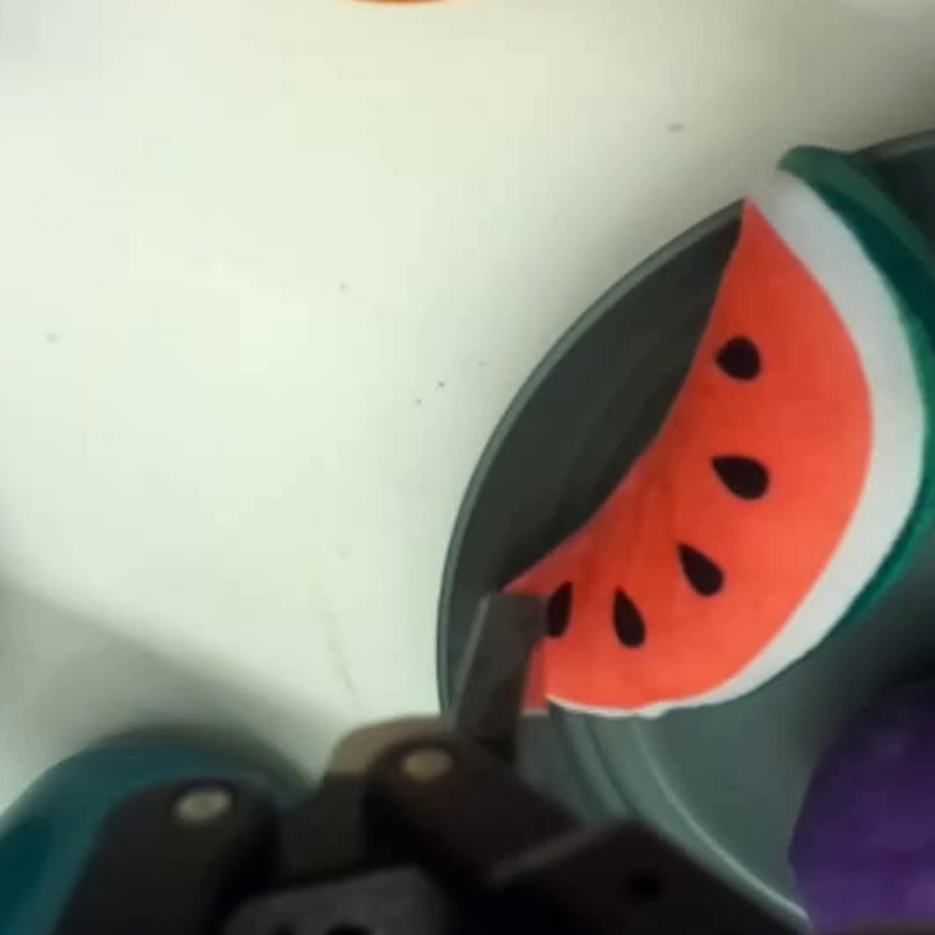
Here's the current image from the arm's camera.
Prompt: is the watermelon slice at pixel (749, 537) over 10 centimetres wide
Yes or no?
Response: No

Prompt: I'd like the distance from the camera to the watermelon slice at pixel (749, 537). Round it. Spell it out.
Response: Twenty-two centimetres

